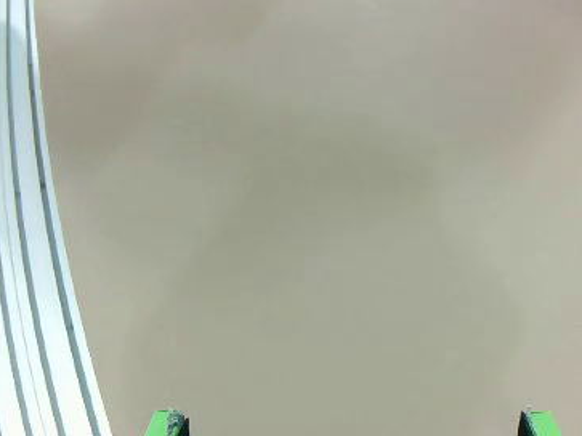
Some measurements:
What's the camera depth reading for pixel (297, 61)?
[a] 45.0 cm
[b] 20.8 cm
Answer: [a] 45.0 cm
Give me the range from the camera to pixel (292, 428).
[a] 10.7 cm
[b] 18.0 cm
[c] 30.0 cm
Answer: [c] 30.0 cm
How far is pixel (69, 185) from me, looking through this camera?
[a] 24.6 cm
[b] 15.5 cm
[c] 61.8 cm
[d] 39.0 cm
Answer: [d] 39.0 cm
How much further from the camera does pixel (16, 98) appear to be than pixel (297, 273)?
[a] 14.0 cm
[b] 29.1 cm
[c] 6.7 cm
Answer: [b] 29.1 cm
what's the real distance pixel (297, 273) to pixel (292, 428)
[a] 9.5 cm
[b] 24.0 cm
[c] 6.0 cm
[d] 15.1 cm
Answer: [a] 9.5 cm
